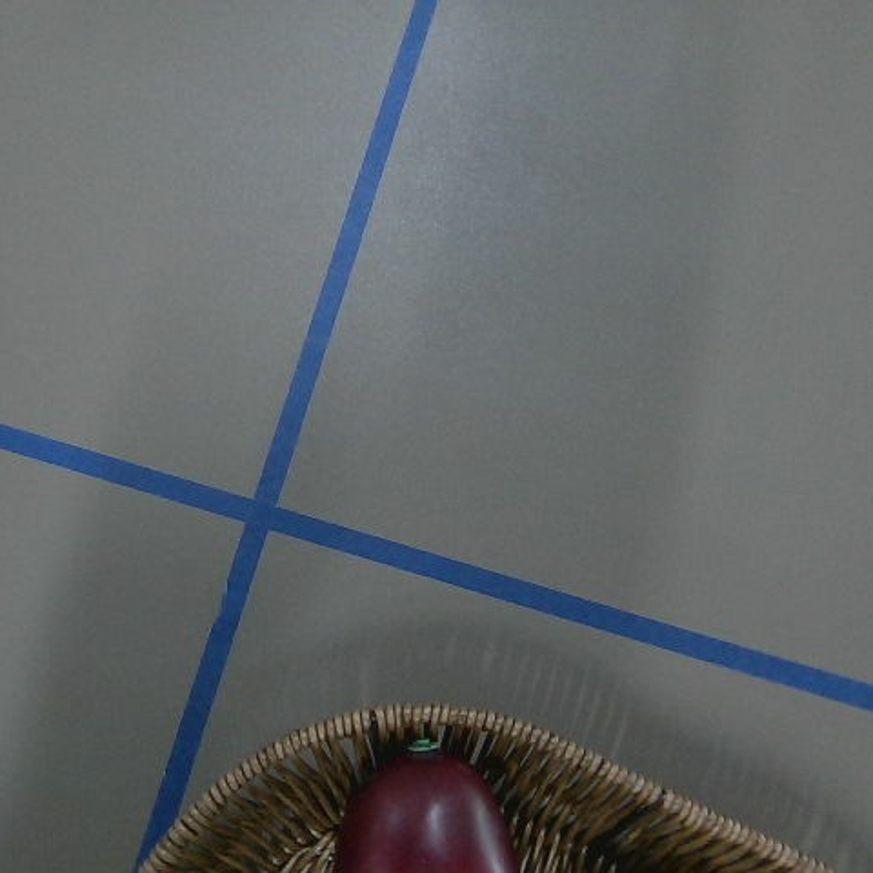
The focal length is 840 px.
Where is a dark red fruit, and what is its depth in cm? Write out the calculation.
Location: (428, 817)
Edge pixels: (348, 806), (497, 806)
Apparent size = 497 - 348 = 149 px
Real size ≈ 5.1 cm
Depth = focal length × real size / apparent size = 840 × 5.1 / 149 = 28.8 cm
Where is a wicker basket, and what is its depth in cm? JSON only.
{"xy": [581, 813], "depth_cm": 30.6}
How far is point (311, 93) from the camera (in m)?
0.38
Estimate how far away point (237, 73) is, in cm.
38.5
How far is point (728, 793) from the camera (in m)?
0.33
